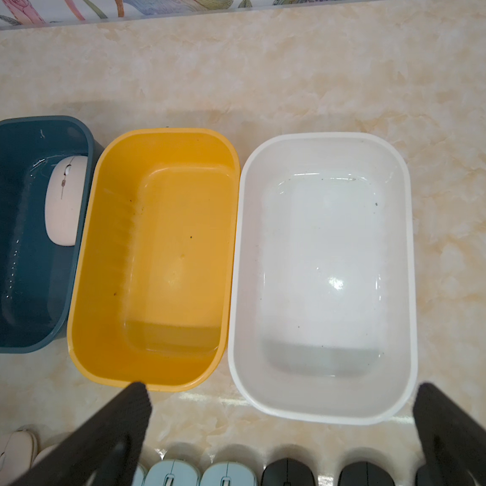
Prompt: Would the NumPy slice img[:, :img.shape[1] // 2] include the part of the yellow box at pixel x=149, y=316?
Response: yes

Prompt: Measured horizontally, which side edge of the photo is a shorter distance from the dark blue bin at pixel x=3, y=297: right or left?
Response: left

